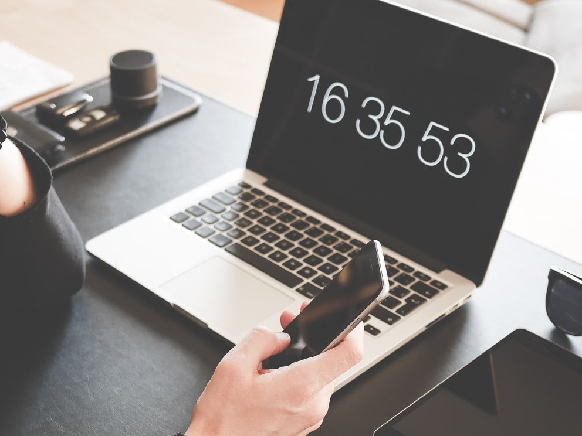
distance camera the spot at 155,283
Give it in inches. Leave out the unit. 39.4
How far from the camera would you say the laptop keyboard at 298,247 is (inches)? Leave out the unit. 40.7
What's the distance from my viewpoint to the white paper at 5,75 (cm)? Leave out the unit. 138.8
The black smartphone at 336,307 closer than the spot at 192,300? Yes
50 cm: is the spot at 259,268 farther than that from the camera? Yes
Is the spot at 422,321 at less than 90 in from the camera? Yes
